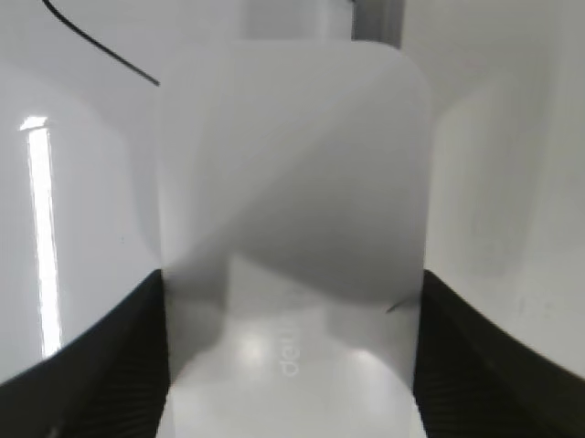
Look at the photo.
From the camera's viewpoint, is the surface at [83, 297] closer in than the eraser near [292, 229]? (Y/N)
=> N
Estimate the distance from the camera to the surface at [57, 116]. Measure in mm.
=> about 188 millimetres
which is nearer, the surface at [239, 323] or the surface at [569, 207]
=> the surface at [239, 323]
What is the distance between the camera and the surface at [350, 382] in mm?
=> about 110 millimetres
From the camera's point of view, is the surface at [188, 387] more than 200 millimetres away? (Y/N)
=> N
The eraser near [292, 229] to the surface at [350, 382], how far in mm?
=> about 42 millimetres
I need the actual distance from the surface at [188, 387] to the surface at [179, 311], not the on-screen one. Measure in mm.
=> about 20 millimetres
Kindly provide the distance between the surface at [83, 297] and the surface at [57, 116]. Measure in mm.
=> about 82 millimetres
